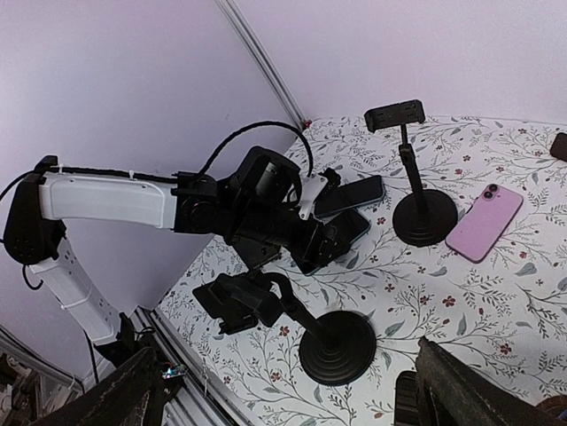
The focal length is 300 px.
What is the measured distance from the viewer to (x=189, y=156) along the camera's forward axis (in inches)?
29.35

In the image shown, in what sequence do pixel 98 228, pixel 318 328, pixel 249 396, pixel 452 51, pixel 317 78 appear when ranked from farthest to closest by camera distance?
pixel 317 78 → pixel 98 228 → pixel 452 51 → pixel 249 396 → pixel 318 328

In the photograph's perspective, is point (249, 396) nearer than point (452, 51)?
Yes

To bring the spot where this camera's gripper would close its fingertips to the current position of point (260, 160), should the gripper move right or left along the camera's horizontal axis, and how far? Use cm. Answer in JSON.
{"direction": "left", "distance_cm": 3.1}

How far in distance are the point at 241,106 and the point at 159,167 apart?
0.294m

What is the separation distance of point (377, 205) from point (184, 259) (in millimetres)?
523

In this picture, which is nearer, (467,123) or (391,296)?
(391,296)

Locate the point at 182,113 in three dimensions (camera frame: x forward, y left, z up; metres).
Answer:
(0.712, 0.257, 0.248)

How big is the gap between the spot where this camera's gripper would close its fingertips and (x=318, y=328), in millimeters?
275

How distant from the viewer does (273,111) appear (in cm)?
89.6

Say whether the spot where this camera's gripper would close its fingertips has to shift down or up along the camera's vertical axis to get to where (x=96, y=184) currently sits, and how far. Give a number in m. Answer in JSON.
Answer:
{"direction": "up", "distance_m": 0.084}

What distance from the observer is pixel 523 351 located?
0.253 m

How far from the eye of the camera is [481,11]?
379mm

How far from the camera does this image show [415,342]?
1.124 feet

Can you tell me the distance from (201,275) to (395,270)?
1.406ft

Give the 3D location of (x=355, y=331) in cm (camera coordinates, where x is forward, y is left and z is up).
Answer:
(38.6, -9.8, -16.5)

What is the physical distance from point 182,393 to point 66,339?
1.244 ft

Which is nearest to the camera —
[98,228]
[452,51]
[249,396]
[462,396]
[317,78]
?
[462,396]

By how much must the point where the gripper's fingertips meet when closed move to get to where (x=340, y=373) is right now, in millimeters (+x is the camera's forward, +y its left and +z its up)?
(260, -73, -160)

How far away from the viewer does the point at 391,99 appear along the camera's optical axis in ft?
2.235

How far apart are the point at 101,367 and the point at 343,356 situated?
0.622 metres

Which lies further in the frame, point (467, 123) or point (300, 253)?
point (467, 123)

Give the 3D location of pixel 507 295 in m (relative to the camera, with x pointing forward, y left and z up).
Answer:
(0.309, -0.291, -0.109)

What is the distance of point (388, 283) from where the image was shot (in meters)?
0.424

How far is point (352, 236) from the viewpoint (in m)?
0.514

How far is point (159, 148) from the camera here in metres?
0.689

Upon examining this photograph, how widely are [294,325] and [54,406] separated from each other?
81.2cm
